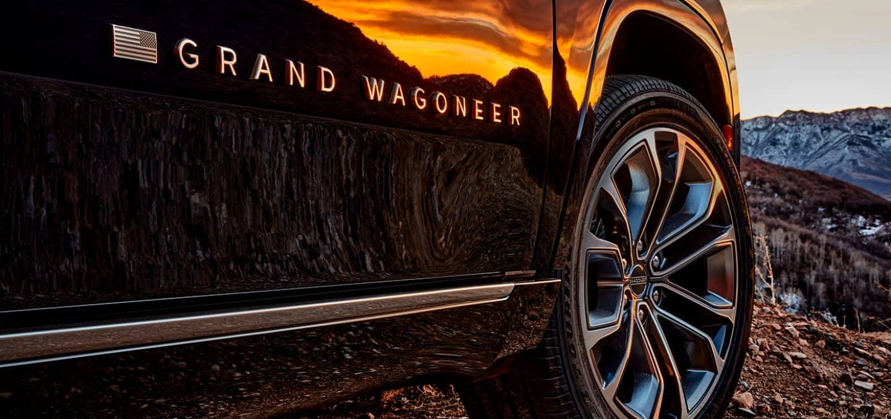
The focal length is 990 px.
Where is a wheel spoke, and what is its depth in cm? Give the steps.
Pixel: (664, 185)
Edges: (648, 254), (672, 133)
Size in the image = √((672 - 648)² + (254 - 133)²) = 123 px
Real size ≈ 23.3 cm
Depth = focal length · real size / size in the image = 990 · 23.3 / 123 = 187.5 cm
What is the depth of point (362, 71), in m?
1.252
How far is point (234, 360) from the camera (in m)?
1.193
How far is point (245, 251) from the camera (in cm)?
118.5
